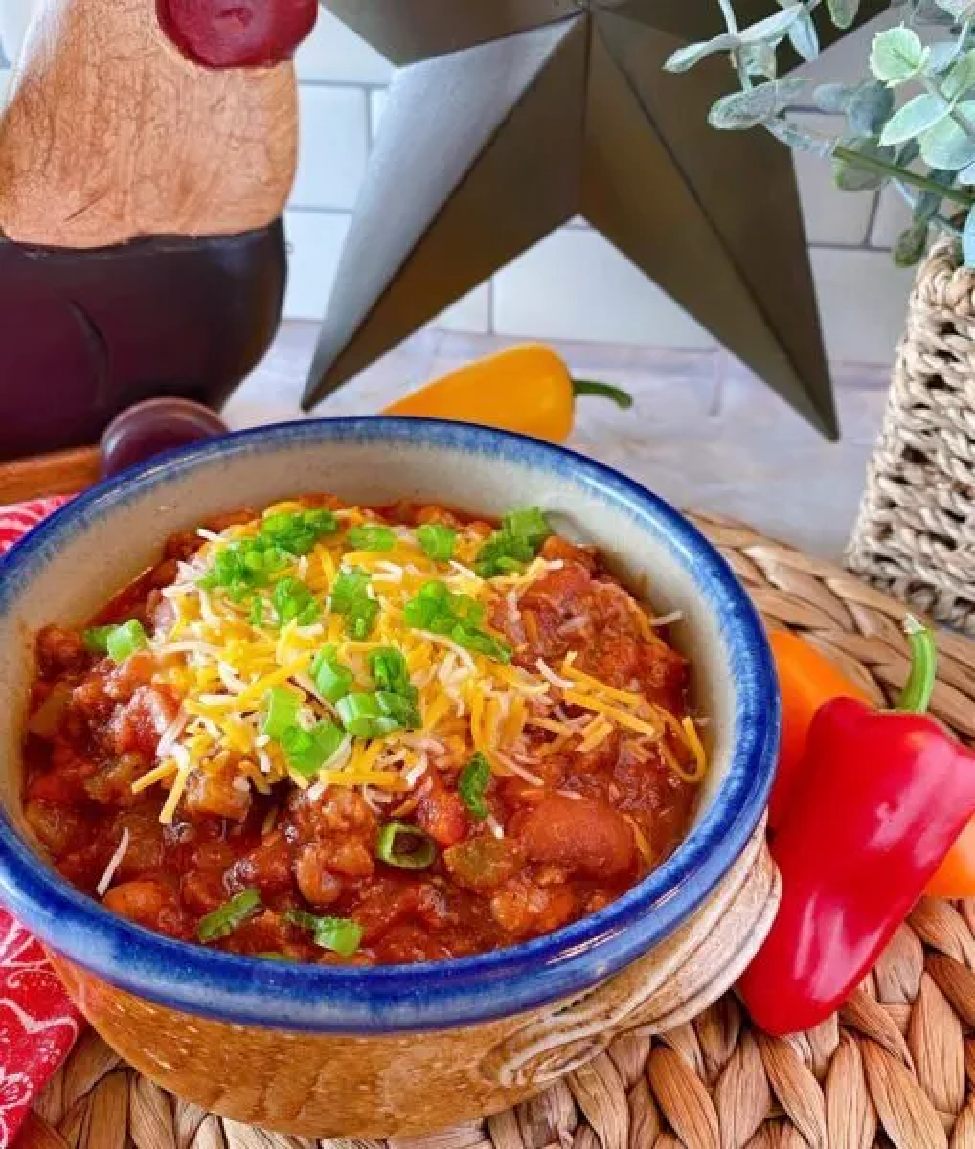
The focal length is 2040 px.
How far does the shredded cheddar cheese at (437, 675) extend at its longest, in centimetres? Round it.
10cm
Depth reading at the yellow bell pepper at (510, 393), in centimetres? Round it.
53cm
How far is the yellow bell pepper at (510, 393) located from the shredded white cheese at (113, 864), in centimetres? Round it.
21cm
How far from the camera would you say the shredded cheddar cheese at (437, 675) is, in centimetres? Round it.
36cm
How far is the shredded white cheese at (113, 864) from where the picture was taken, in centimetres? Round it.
35cm
